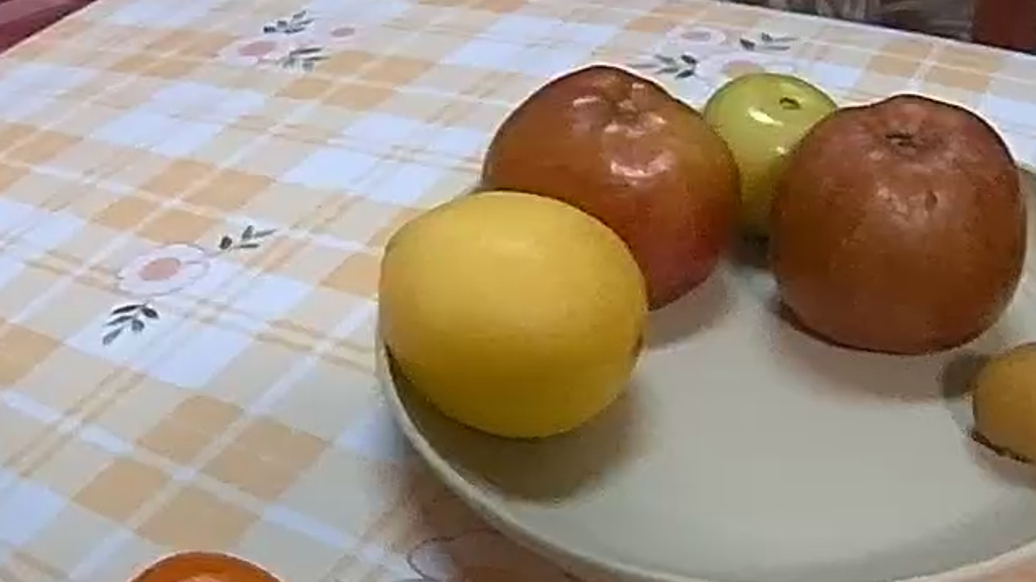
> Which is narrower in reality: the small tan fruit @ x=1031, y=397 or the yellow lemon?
the small tan fruit
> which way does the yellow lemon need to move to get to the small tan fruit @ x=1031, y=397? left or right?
right
